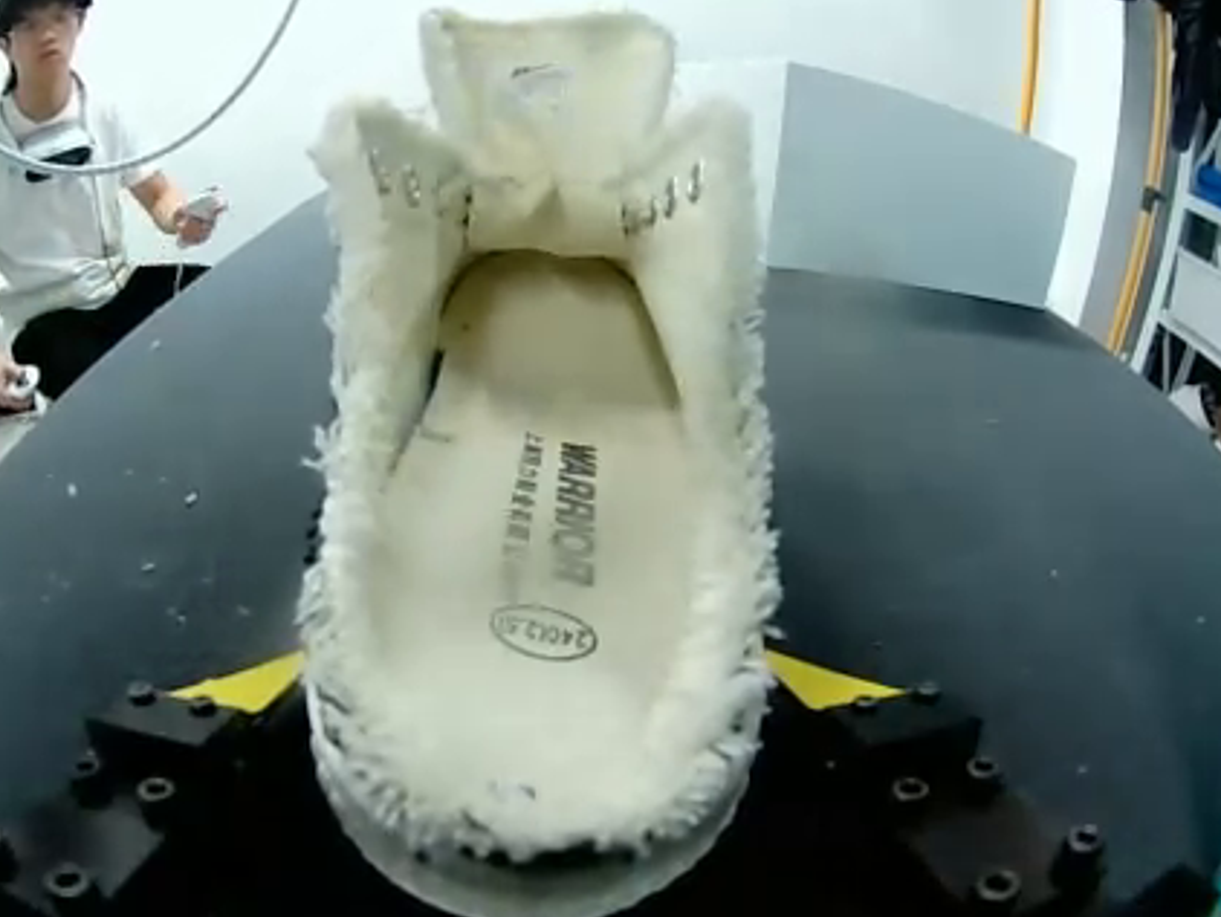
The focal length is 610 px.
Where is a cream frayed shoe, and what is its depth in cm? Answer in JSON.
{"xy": [545, 582], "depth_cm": 10.9}
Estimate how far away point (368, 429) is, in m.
0.096
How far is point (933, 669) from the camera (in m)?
0.115
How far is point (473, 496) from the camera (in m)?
0.127
